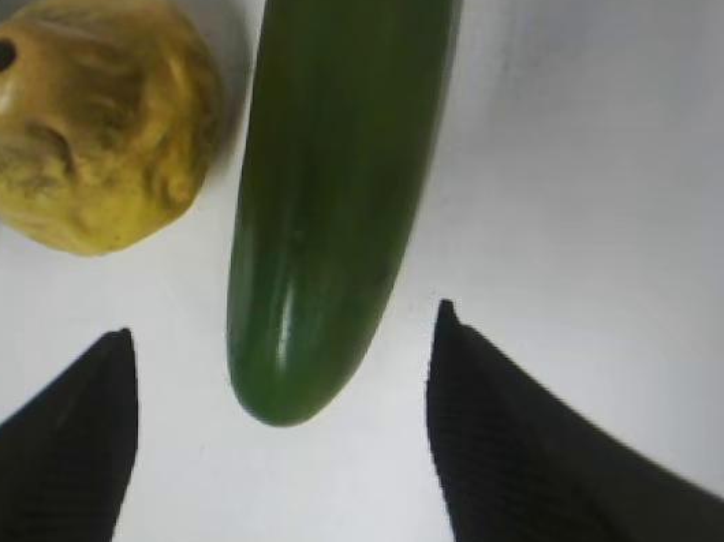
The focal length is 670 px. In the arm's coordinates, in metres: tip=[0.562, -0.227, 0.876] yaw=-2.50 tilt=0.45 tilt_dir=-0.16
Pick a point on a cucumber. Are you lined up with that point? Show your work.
Cucumber: at (351, 60)
Where the gripper would land: (338, 313)
Gap right in the image ≈ 0.003 m
Gap up in the image ≈ 0.060 m
Image right, in the arm's axes = (cos(yaw), sin(yaw)) = (cos(-2.50), sin(-2.50)) = (-0.801, -0.598)
Image up, in the arm's axes = (-sin(yaw), cos(yaw)) = (0.598, -0.801)
Move = gap right · image right + gap up · image up = 0.003 · (-0.801, -0.598) + 0.060 · (0.598, -0.801) = (0.033, -0.050) m
Goal = tip + move = (0.562, -0.227) + (0.033, -0.050) = (0.595, -0.277) m
Length of the move = √(0.033² + (-0.050)²) = 0.060 m
Lined up (within 0.02 m)? 0.060 ≥ 0.02, so no
